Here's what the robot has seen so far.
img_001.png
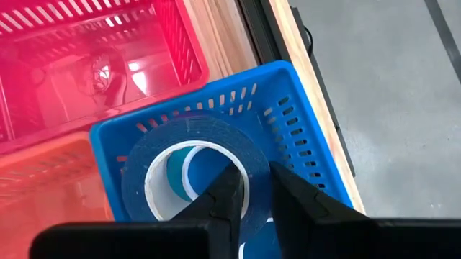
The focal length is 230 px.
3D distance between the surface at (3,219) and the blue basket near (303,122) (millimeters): 202
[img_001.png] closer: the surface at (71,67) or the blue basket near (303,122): blue basket near (303,122)
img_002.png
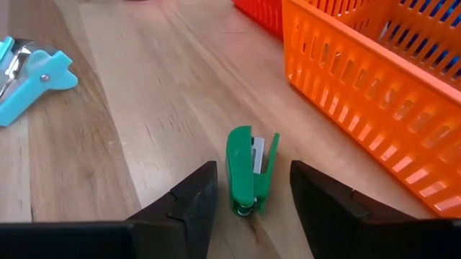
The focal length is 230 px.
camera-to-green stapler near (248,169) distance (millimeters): 101
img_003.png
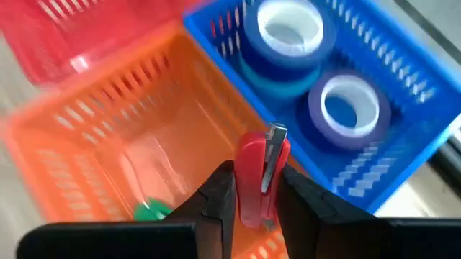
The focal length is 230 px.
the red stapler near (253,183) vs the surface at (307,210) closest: surface at (307,210)
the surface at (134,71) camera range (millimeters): 141
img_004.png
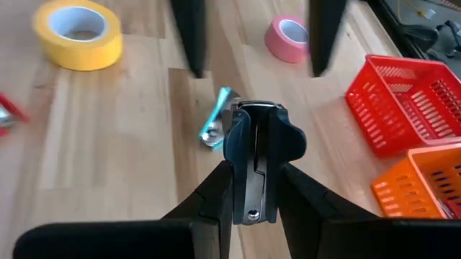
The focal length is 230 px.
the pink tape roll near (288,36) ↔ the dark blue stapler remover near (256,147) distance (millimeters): 250
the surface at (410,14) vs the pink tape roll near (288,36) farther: surface at (410,14)
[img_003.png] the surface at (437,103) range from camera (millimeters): 151
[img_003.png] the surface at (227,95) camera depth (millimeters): 140
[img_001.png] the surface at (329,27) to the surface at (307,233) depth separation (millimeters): 1077
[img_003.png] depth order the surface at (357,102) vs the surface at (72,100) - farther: surface at (357,102)
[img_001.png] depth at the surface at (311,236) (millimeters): 59
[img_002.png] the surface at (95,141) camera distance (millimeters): 127
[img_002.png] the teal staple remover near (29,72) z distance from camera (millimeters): 132
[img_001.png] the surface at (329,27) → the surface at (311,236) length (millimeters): 1281
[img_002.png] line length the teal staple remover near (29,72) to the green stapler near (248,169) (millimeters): 136
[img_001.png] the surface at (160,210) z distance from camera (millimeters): 100
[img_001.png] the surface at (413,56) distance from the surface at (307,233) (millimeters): 1477
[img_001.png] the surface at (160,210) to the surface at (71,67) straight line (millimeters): 143
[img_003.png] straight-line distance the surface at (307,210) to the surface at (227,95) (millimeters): 89
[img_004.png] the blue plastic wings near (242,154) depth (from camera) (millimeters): 91
